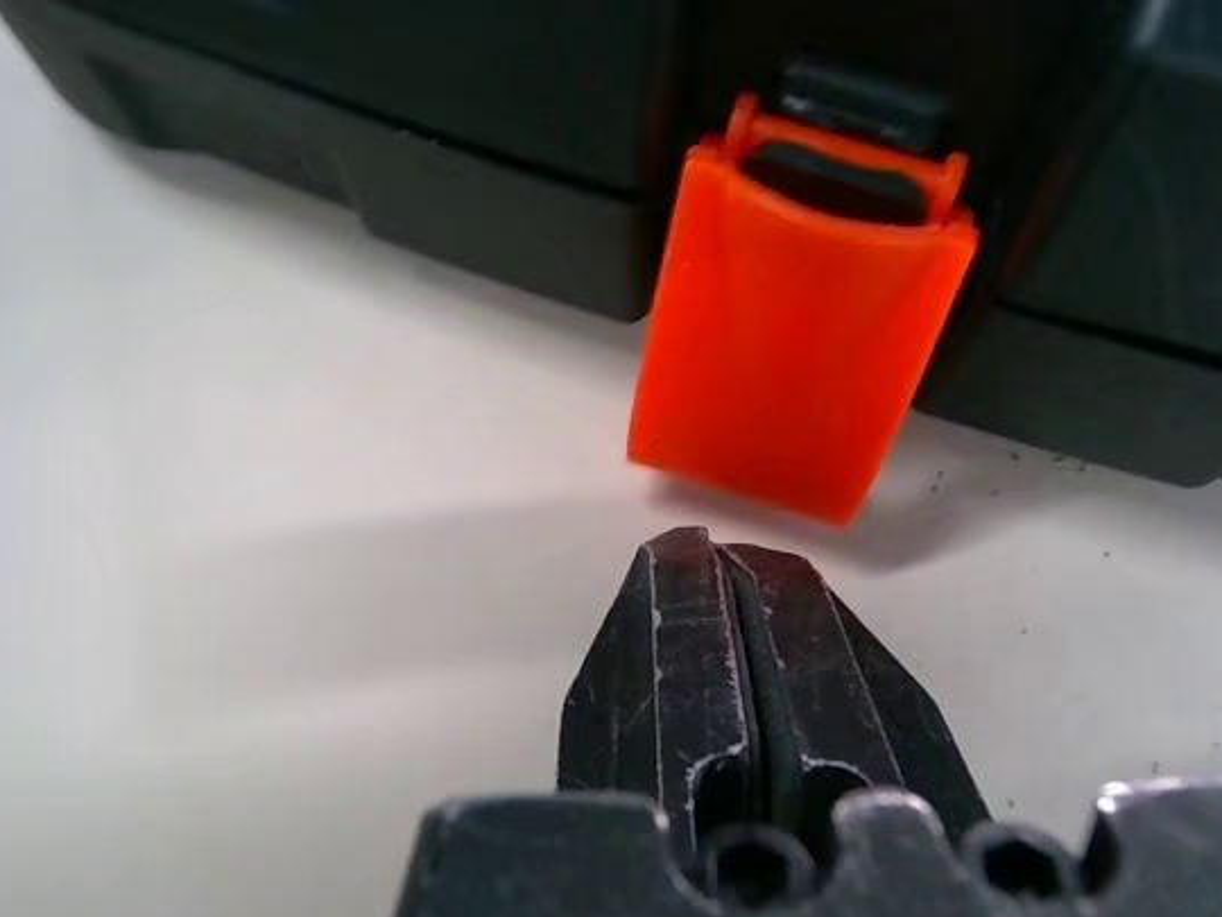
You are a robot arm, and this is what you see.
For it to be horizontally centred in the picture, the black tool case at (1173,306) would have to travel to the left.
The orange plastic latch sits, compared with the black tool case at (1173,306), to the left in the photo.
